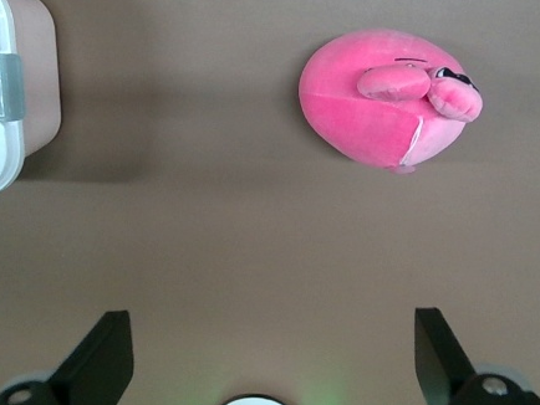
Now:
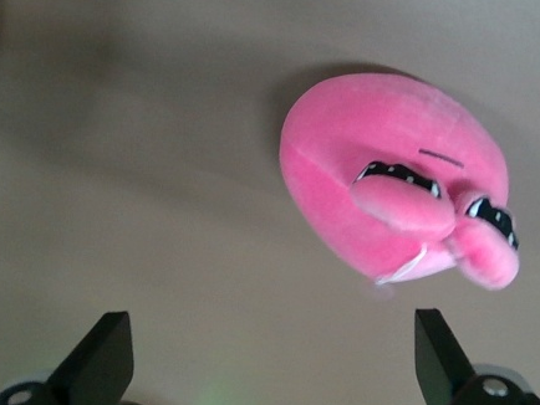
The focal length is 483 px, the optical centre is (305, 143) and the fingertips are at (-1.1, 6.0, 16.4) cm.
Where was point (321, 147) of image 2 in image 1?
[330, 83]
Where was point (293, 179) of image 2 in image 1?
[318, 116]
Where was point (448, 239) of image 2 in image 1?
[430, 95]
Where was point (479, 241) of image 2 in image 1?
[449, 87]
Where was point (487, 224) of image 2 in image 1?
[451, 78]
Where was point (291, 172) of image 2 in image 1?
[316, 111]
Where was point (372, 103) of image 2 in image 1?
[354, 44]
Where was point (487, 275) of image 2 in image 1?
[462, 108]
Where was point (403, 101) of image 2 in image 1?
[374, 36]
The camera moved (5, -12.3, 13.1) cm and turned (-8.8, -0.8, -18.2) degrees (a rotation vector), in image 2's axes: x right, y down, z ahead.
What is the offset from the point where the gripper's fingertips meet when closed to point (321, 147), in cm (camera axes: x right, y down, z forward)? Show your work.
Same point in image 1: (330, 83)
Lens distortion: small
With the camera's turn undone = (330, 83) rotated by (8.8, 0.8, 18.2) degrees = (368, 19)
Parallax in y = 19 - 147 = -128 px
Pixels from centre = 19 - 143 = -124 px
Depth = (focal length * move down - pixels from centre * move ahead) / parallax = (483 * (-12.3) - (-124) * 13.1) / (-128) = (-5940.9 - (-1624.4)) / (-128) = -4316.5 / (-128) = 33.7 cm
Right of the camera = (x - centre x) * depth / focal length = (321 - 305) * 33.7 / 483 = 1.1 cm
Down from the camera = (y - centre y) * depth / focal length = (147 - 143) * 33.7 / 483 = 0.3 cm
Offset = (right, down, depth) - fingertips = (1.1, 0.3, 33.7) - (-1.1, 6.0, 16.4) = (2.2, -5.7, 17.3) cm
Is that point where the fingertips would close? no
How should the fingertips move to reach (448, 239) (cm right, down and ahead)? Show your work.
Same point in image 1: (430, 95)
Lens distortion: small
With the camera's turn undone = (430, 95) rotated by (8.8, 0.8, 18.2) degrees = (461, 63)
Parallax in y = 63 - 239 = -176 px
Pixels from centre = 63 - 143 = -80 px
Depth = (focal length * move down - pixels from centre * move ahead) / parallax = (483 * (-12.3) - (-80) * 13.1) / (-176) = (-5940.9 - (-1048)) / (-176) = -4892.9 / (-176) = 27.8 cm
Right of the camera = (x - centre x) * depth / focal length = (448 - 305) * 27.8 / 483 = 8.2 cm
Down from the camera = (y - centre y) * depth / focal length = (239 - 143) * 27.8 / 483 = 5.5 cm
Offset = (right, down, depth) - fingertips = (8.2, 5.5, 27.8) - (-1.1, 6.0, 16.4) = (9.3, -0.5, 11.4) cm
Is that point where the fingertips would close? no
